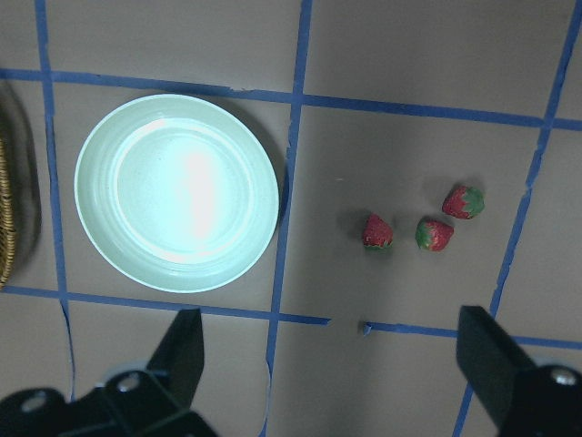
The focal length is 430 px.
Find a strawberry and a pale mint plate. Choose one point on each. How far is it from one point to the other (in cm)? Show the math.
Strawberry: pixel (464, 204), depth ≈ 39.9 cm
Pale mint plate: pixel (176, 193), depth ≈ 42.6 cm
Gap across the image ≈ 27.7 cm
Depth gap = 42.6 - 39.9 = 2.7 cm
Distance = √(gap across the image² + depth gap²) = √(27.7² + 2.7²) = 27.8 cm
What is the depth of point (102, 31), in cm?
38.5
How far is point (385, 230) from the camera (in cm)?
41.7
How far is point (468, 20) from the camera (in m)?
0.37
